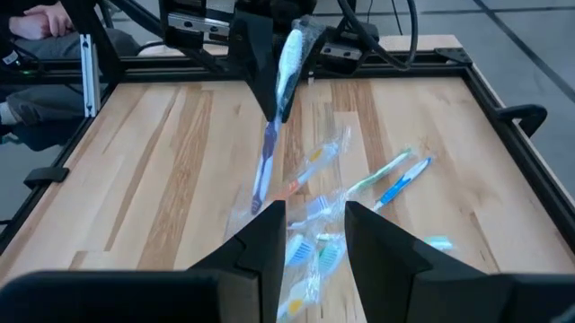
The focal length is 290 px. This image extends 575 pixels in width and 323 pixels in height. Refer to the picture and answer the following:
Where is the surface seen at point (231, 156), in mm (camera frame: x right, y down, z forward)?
(-91, -9, 468)

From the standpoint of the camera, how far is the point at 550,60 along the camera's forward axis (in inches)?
83.96

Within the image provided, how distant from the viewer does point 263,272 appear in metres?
0.064

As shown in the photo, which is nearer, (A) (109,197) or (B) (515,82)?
(A) (109,197)

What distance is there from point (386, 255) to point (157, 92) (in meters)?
0.609

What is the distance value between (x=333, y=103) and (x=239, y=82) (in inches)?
7.80

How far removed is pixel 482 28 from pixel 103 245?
309.6cm

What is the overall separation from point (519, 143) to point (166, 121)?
1.920ft

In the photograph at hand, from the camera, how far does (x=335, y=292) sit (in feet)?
1.085

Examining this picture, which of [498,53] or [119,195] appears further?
[498,53]

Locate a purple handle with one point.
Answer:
(268,153)

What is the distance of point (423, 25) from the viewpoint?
253.2 centimetres

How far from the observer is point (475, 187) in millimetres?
416

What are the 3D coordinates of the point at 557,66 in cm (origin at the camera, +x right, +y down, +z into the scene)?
(193.6, -68.6, 208.1)

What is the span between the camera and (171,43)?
244 mm

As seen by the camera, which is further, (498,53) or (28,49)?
(498,53)

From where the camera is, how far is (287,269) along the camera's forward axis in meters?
0.348

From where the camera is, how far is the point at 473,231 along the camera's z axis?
0.372 metres
